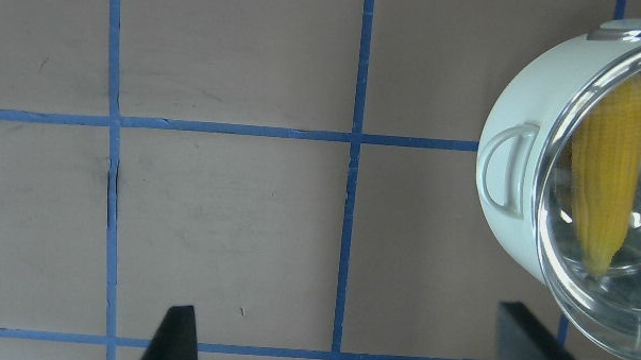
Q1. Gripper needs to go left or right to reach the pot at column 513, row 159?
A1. Right.

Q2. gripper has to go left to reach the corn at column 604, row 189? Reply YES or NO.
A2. NO.

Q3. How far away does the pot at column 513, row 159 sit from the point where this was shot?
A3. 38.3cm.

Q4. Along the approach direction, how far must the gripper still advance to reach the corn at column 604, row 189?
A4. 24.8cm.

